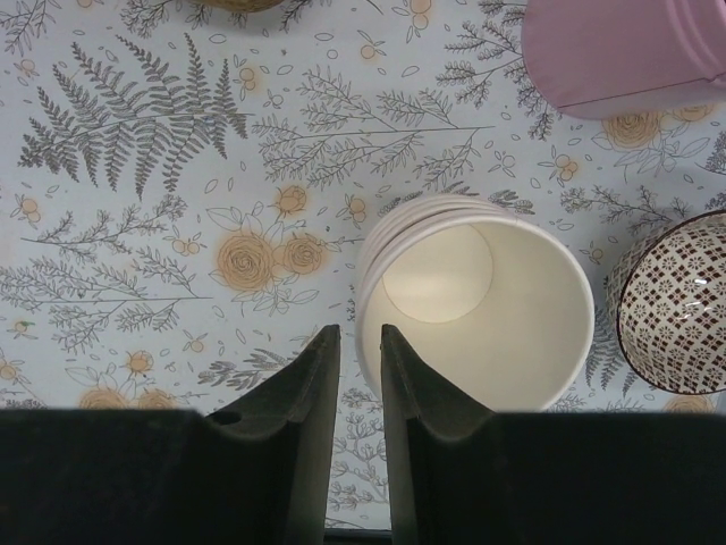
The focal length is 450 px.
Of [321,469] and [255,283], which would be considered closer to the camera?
[321,469]

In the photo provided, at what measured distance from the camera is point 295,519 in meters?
0.064

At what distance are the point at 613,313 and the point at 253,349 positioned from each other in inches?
9.76

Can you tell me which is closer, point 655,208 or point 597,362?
point 655,208

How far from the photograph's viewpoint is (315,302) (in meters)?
0.326

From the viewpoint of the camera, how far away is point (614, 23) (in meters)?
0.189

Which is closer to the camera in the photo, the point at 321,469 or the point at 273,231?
the point at 321,469

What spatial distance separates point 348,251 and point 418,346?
116 mm

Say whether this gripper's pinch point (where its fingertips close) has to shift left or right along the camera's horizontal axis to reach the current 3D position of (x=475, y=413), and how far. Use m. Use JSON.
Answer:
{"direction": "right", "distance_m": 0.022}

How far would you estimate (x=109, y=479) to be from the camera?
31 millimetres

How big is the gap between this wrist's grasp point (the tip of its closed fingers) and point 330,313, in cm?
18.1

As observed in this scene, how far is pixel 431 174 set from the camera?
0.989 ft

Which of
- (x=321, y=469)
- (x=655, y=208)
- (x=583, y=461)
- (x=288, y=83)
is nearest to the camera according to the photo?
(x=583, y=461)

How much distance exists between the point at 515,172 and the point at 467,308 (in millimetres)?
116

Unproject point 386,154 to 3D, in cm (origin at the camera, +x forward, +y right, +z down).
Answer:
(29.8, 1.5, -8.2)

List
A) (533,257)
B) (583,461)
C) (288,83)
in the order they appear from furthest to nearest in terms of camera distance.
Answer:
(288,83)
(533,257)
(583,461)

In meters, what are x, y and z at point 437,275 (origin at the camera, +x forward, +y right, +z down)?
(0.241, 0.040, -0.001)

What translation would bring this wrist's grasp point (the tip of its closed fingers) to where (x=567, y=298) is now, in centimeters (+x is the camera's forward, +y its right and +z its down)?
(2.2, 8.0, -1.1)

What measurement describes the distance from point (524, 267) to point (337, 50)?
0.604 ft

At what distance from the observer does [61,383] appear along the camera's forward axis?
344 mm

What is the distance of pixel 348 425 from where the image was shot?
355 mm

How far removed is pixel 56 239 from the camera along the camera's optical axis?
12.30 inches

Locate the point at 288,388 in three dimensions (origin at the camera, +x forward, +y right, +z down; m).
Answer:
(0.091, -0.015, 0.023)

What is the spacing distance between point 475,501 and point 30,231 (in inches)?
14.62

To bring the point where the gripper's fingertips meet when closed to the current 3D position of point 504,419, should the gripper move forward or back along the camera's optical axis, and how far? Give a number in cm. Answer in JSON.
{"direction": "back", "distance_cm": 11.5}

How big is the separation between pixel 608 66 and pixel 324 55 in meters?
0.163

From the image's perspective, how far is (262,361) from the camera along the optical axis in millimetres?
339
